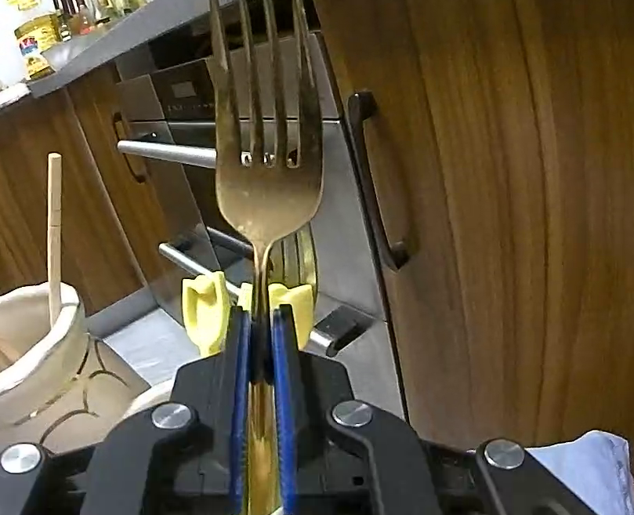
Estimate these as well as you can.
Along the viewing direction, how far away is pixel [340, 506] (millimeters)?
About 70 millimeters.
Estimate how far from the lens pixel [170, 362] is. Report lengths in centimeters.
120.5 centimeters.
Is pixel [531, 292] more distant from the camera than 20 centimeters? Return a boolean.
True
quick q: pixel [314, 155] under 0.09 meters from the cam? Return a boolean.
False
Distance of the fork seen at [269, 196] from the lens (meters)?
0.133 meters or so.
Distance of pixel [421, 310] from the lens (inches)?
Roughly 16.9 inches.
